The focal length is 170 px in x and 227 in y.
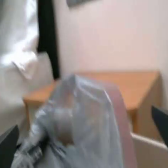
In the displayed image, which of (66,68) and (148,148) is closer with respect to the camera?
(148,148)

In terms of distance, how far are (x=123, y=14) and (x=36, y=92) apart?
0.404 meters

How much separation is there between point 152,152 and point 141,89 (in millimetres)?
242

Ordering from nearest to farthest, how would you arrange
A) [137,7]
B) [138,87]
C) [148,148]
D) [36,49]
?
[148,148], [138,87], [137,7], [36,49]

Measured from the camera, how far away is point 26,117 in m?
0.608

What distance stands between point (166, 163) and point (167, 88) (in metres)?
0.447

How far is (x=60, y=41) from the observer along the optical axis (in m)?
0.878

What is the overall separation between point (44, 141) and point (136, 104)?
0.221 meters

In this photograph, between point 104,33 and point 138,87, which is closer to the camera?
point 138,87

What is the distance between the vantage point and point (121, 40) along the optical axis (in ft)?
2.368

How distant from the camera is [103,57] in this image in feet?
2.544

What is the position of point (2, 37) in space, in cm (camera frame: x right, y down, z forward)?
(-34.5, -14.7, 72.0)

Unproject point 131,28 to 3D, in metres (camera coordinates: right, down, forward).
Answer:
(0.182, -0.159, 0.694)

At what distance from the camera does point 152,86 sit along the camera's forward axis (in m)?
0.537

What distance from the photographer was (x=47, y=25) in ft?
2.761

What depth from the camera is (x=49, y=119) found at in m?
0.313

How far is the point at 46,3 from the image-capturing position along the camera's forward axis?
832mm

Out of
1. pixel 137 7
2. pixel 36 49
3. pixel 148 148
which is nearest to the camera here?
pixel 148 148

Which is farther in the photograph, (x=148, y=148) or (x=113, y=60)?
(x=113, y=60)

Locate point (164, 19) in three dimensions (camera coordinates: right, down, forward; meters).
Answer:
(0.279, -0.168, 0.632)

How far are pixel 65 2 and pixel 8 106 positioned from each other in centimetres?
44.5

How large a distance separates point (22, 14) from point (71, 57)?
0.869 feet

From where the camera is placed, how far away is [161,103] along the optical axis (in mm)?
686
